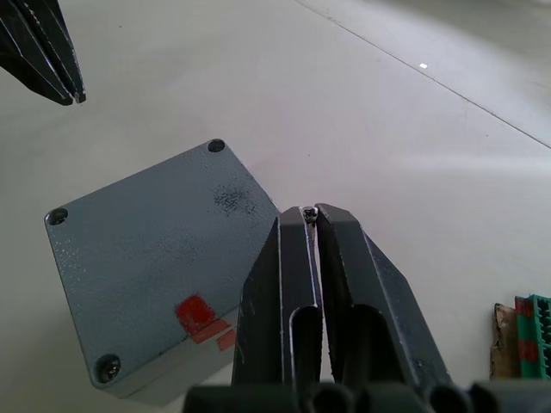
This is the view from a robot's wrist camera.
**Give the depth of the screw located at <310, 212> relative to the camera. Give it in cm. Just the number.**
10.3

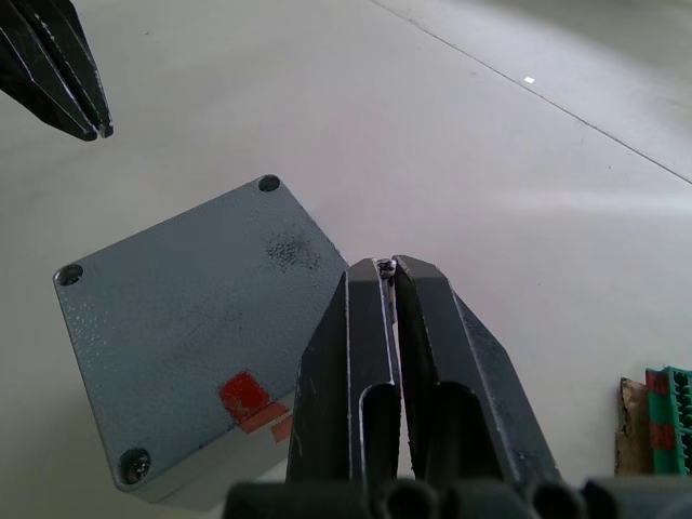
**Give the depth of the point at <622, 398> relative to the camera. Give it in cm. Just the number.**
14.8

